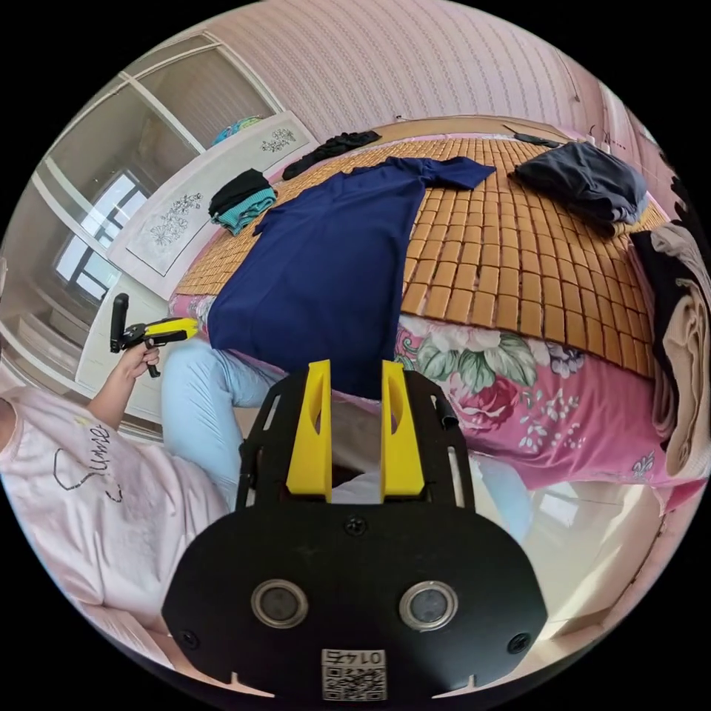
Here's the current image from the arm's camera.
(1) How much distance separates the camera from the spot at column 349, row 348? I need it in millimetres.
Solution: 269 millimetres.
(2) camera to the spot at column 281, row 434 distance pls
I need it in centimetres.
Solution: 7.4 centimetres, roughly.
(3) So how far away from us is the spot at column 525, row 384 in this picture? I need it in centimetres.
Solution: I'd say 16.4 centimetres.
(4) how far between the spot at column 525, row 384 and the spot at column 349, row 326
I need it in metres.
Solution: I get 0.220 metres.
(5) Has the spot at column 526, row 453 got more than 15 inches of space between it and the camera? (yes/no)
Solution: No.
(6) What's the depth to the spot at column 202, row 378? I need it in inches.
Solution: The spot at column 202, row 378 sits about 19.3 inches away.
